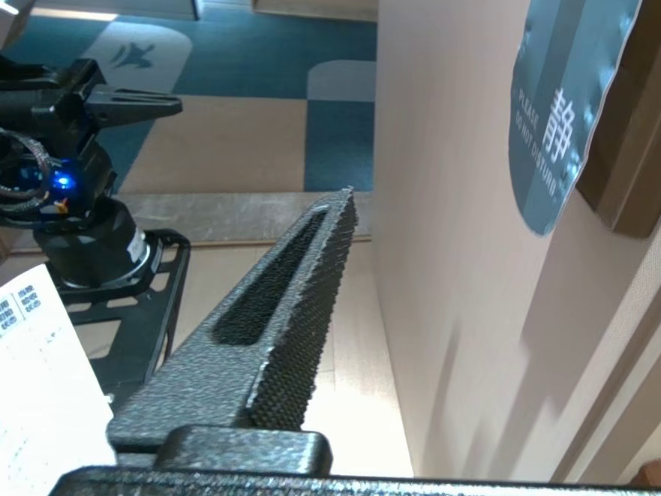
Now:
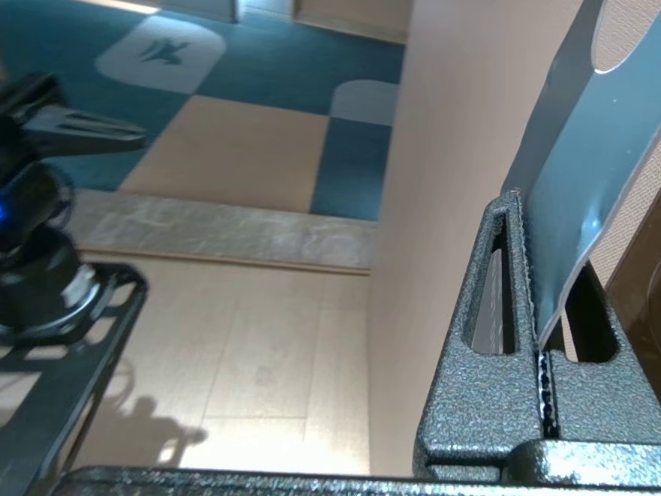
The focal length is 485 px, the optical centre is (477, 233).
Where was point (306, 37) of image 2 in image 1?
[270, 25]
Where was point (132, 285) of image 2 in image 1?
[176, 245]
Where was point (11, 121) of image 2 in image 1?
[78, 97]
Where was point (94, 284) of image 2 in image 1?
[147, 245]
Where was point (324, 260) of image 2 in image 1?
hidden
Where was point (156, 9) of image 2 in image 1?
[116, 15]
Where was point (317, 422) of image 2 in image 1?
[345, 373]
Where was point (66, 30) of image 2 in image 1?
[30, 46]
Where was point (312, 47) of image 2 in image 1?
[278, 35]
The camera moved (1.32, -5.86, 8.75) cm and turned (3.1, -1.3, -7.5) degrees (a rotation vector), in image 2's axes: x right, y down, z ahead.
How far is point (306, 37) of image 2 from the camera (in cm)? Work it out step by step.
Same point in image 1: (270, 25)
Lens distortion: small
Corrected for the turn = (270, 25) rotated by (-3.1, 1.3, 7.5) degrees = (314, 33)
Shift in x = 314 - 306 = 8 px, too small to triangulate
Estimated depth ≈ 270.1 cm
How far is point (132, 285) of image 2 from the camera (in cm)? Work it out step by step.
Same point in image 1: (176, 245)
Lens distortion: small
Corrected for the turn = (176, 245) rotated by (-3.1, 1.3, 7.5) degrees = (190, 233)
Shift in x = 190 - 132 = 58 px
Pixels from centre = 190 - 477 = -287 px
Depth = (focal length × move right - pixels from centre × move ahead) / shift = (485 × 1.32 - (-287) × 8.75) / 58 = (640.2 - (-2511.25)) / 58 = 3151.45 / 58 = 54.3 cm
